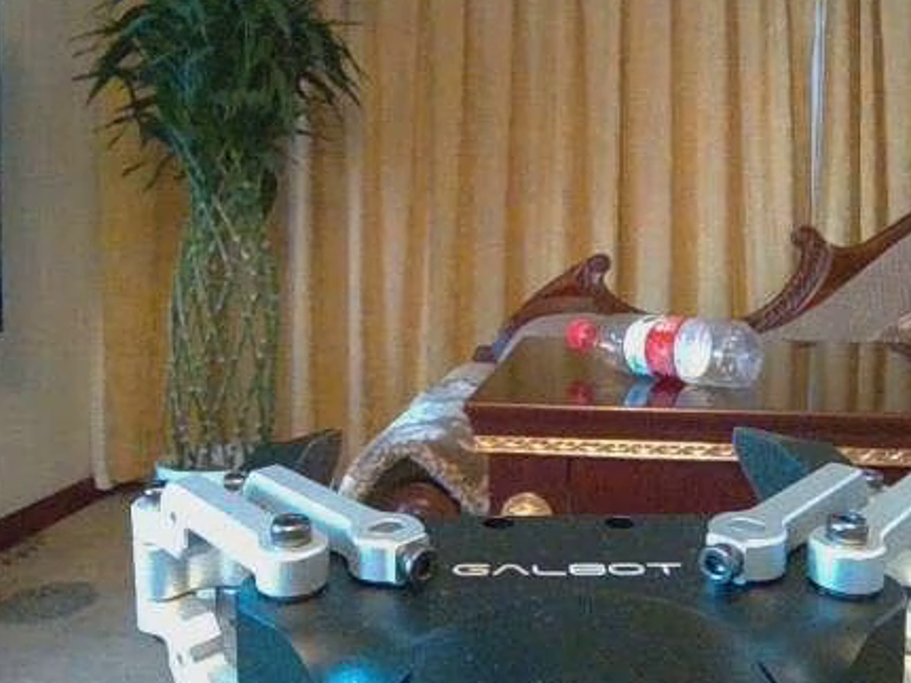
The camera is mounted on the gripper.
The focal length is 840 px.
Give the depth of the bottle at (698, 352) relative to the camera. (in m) ~0.774 m
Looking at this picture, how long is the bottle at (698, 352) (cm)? ~19.8 cm
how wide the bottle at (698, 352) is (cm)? ~5.8 cm
